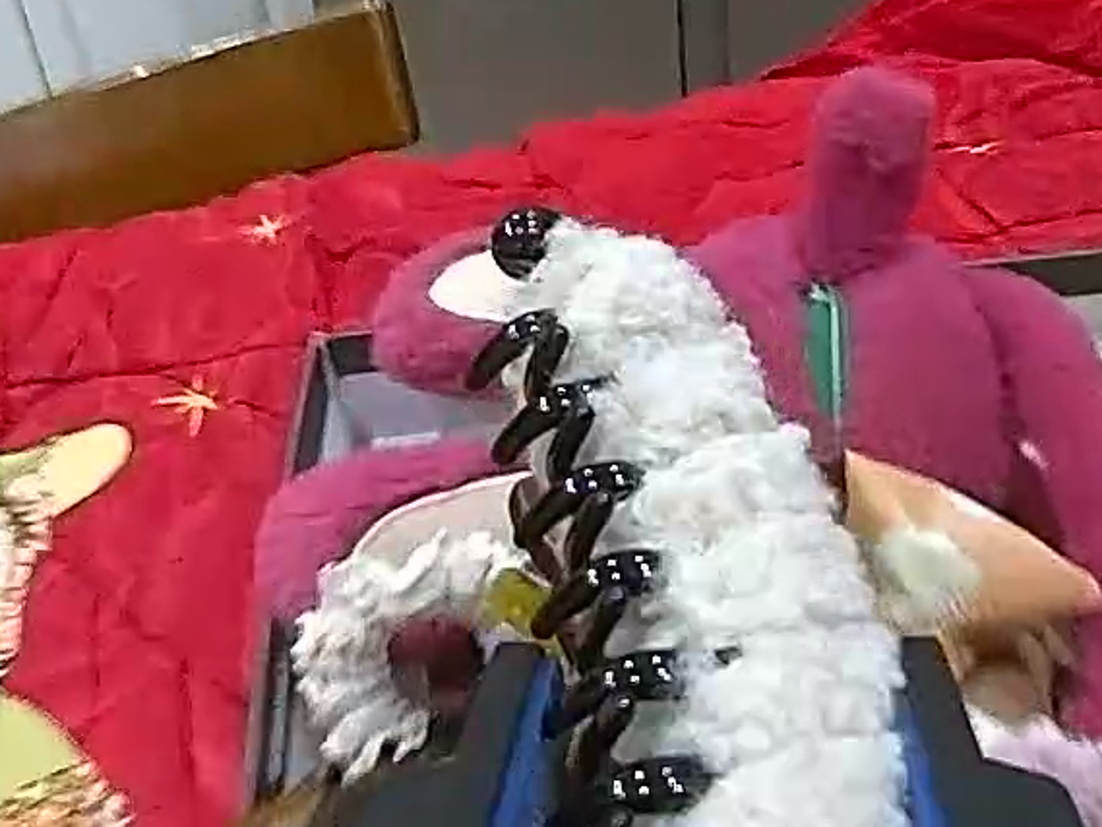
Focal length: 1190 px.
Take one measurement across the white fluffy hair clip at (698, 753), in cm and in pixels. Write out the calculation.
Actual size ≈ 2.9 cm
Edge pixels: (562, 760), (900, 744)
Size in pixels = √((900 - 562)² + (760 - 744)²) = 338 px
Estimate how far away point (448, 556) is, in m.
0.236
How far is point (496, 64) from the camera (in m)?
1.233
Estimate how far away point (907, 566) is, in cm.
22.3
